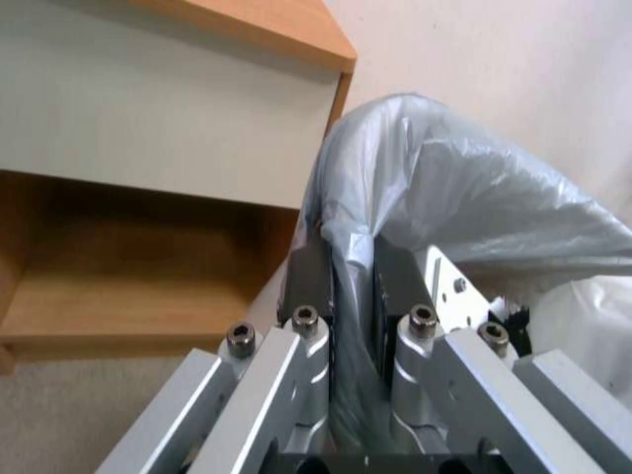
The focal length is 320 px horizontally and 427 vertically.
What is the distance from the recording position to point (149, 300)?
0.510 m

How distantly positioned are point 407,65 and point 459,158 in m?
0.674

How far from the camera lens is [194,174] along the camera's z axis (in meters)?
0.359

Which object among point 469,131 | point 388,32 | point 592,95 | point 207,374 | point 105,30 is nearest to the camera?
point 207,374

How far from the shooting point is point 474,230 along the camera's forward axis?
0.163 meters

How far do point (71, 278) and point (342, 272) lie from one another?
0.541m

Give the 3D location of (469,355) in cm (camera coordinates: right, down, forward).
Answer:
(3.6, 2.1, 7.3)

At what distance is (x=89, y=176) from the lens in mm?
330

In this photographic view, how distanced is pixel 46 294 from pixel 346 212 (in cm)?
53.5

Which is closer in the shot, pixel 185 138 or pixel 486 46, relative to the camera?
pixel 185 138

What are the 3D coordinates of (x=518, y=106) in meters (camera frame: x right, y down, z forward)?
(0.575, -0.272, 0.886)

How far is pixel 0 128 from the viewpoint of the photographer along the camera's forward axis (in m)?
0.287

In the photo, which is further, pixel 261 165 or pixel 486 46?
pixel 486 46

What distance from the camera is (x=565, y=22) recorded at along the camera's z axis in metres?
0.785

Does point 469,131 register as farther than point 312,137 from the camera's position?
No

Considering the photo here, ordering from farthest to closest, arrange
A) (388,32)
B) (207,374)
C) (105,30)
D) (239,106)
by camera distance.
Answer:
(388,32) → (239,106) → (105,30) → (207,374)

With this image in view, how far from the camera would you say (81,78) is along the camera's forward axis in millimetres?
282

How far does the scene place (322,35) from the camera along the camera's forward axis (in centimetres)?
32.7

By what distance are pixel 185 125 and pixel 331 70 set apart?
0.156 m

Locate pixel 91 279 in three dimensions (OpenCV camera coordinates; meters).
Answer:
(-0.350, 0.052, 0.496)

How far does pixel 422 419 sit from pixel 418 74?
77.4cm

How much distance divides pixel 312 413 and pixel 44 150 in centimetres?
35.1

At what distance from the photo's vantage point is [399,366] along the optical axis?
8.9 centimetres
